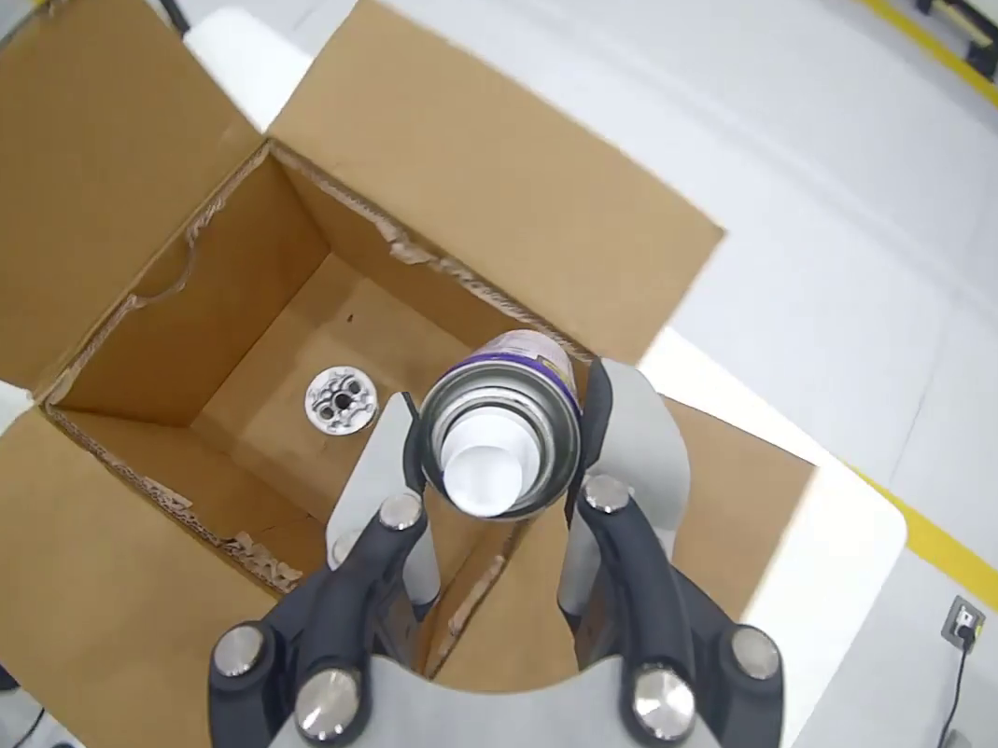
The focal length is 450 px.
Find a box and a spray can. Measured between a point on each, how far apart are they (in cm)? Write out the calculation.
Box: at (494, 145), depth ≈ 30.3 cm
Spray can: at (494, 455), depth ≈ 9.2 cm
Offset across the image ≈ 17.1 cm
Depth offset = 30.3 − 9.2 = 21.1 cm
Straight-line distance = √(offset across the image² + depth offset²) = √(17.1² + 21.1²) = 27.2 cm
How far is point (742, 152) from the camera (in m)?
1.240
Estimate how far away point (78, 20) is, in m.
0.201
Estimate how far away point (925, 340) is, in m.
1.171
